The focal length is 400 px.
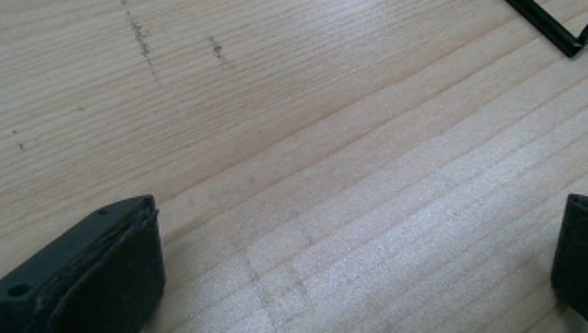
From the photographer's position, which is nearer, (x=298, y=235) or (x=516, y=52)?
(x=298, y=235)

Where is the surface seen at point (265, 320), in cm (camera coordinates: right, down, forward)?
(-0.7, 3.6, 9.2)

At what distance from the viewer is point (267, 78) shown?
5.02 inches

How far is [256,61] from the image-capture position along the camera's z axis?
0.13m

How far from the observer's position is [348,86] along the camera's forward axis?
0.12 m

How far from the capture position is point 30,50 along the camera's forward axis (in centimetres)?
13.8

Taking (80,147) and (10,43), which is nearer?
(80,147)

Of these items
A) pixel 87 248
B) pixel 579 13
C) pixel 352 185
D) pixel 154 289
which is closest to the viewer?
pixel 87 248

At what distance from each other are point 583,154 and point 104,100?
0.14 m

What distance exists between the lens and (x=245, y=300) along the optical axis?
0.10 m

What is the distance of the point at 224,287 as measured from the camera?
96 millimetres

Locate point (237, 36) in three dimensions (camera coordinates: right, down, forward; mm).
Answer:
(-19, -43, 137)

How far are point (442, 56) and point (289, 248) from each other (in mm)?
79

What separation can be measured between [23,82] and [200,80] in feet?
0.18

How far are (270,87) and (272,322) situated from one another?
69mm

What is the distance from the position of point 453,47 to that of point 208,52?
0.262 ft

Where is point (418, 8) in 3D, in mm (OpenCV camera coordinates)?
(43, -54, 139)

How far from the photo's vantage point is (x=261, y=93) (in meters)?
0.12

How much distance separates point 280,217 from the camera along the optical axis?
104 mm

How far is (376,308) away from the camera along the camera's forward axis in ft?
0.30

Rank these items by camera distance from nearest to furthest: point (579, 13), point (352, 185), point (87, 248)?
point (87, 248)
point (352, 185)
point (579, 13)

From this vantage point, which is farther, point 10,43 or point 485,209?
point 10,43

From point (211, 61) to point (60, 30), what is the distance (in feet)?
0.18
